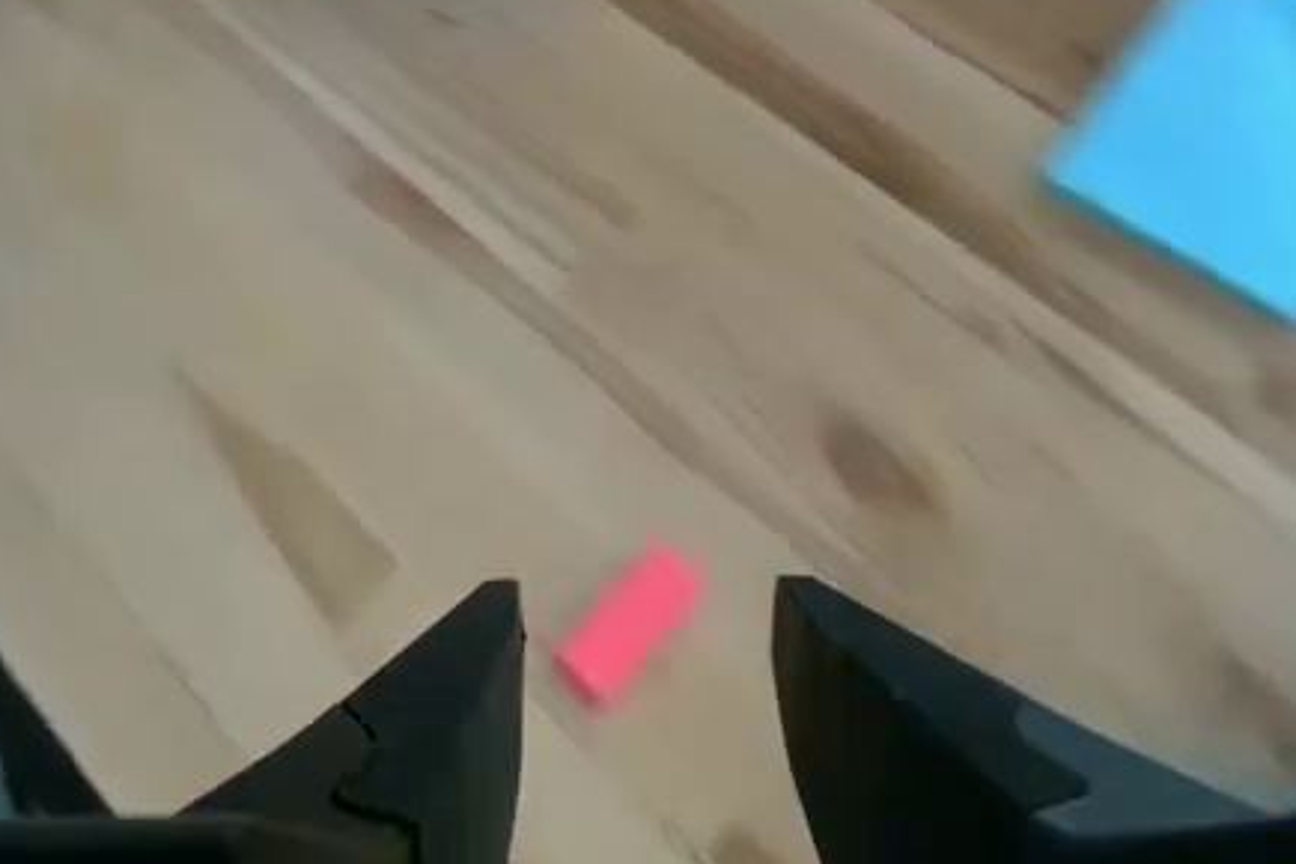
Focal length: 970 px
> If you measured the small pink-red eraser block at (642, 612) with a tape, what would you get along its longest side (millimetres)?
47 millimetres end to end.
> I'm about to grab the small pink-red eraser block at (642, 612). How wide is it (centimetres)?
About 2.2 centimetres, judging by the image.
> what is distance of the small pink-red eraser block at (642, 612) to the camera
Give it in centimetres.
The small pink-red eraser block at (642, 612) sits about 27.9 centimetres away.
